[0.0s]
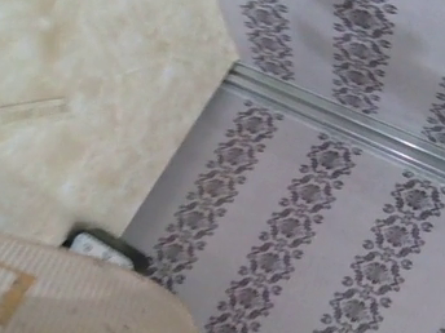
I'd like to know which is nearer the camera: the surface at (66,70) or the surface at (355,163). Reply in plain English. Measured from the camera, the closer of the surface at (66,70) and the surface at (355,163) is the surface at (66,70).
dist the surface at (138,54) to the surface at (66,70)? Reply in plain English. The estimated distance from the surface at (66,70) to the surface at (138,54) is 0.116 m.
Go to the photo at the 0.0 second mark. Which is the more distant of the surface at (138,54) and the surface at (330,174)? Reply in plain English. For the surface at (138,54) versus the surface at (330,174), the deeper object is the surface at (330,174).
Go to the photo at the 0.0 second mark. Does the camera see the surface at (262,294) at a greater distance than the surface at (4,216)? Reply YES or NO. YES
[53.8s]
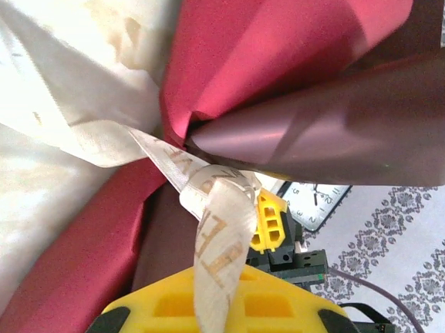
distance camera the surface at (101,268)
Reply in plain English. The depth of the surface at (101,268) is 0.151 m.
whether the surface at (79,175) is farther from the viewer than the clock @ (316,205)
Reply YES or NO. NO
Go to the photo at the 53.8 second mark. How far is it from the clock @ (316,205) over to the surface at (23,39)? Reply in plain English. A straight line from the clock @ (316,205) to the surface at (23,39) would be 0.547 m long.
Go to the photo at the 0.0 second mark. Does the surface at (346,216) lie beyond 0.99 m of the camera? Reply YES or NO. NO
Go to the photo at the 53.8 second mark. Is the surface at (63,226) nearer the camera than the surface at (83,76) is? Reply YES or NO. NO
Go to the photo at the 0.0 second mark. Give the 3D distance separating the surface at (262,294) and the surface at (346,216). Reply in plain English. Straight-line distance, the surface at (262,294) to the surface at (346,216): 0.167 m.
